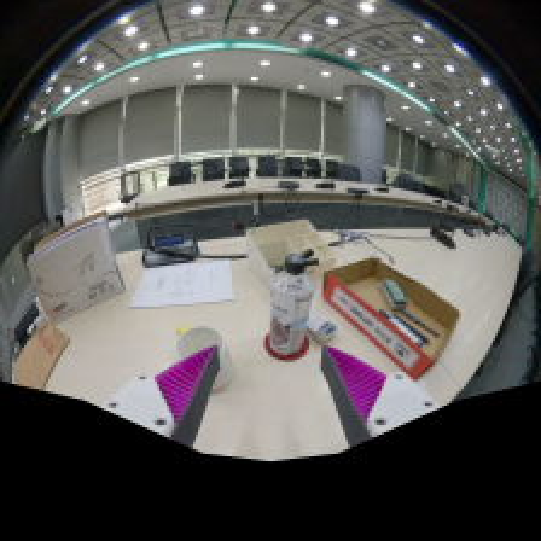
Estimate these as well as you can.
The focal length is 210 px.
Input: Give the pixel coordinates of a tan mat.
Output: I can't find the tan mat in this picture.
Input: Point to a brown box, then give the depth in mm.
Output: (x=286, y=242), 608 millimetres
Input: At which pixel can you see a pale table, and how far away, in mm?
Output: (x=266, y=406), 286 millimetres
